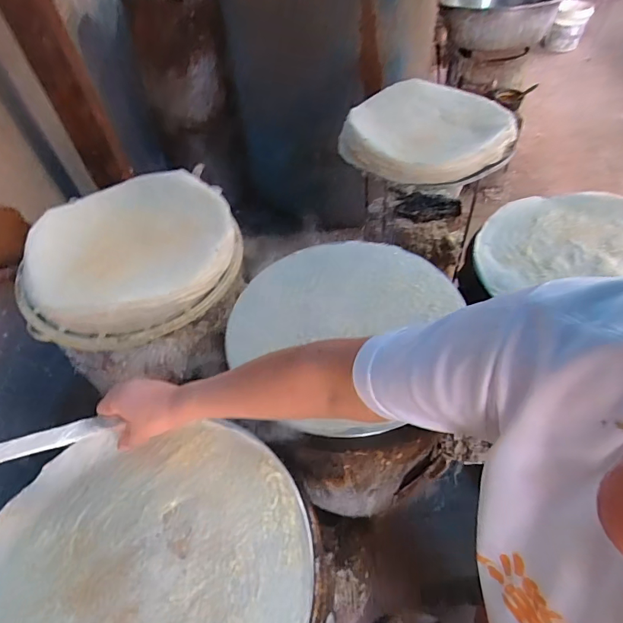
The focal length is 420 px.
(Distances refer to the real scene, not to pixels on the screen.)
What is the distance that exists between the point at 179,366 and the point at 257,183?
1.504 metres

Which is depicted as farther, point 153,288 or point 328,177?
point 328,177

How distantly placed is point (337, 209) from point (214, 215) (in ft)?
4.178

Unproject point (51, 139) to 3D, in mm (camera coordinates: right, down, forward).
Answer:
(-869, -575, 1417)

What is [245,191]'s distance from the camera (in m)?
2.064

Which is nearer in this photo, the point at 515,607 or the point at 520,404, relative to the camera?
the point at 520,404

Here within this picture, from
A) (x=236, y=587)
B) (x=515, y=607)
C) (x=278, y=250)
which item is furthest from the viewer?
(x=278, y=250)

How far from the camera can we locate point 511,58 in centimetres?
191.7

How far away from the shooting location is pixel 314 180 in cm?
197.1

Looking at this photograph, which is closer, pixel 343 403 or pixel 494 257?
pixel 343 403

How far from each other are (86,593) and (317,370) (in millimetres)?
352

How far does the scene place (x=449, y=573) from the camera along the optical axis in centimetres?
118.8

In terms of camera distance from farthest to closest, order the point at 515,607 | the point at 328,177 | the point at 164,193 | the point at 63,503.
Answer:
the point at 328,177 → the point at 164,193 → the point at 63,503 → the point at 515,607

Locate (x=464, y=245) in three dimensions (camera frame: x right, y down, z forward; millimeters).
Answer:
(419, -179, 1160)

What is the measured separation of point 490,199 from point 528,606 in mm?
2208

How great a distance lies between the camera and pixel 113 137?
4.602ft

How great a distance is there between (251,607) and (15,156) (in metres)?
1.290

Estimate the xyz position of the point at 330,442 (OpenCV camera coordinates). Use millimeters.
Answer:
(25, 174, 562)

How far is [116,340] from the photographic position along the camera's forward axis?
70.5 cm

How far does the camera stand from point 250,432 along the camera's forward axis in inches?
22.18

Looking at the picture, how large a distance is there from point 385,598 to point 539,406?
115.5cm

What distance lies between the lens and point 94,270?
74.4 centimetres

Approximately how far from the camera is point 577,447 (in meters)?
0.234
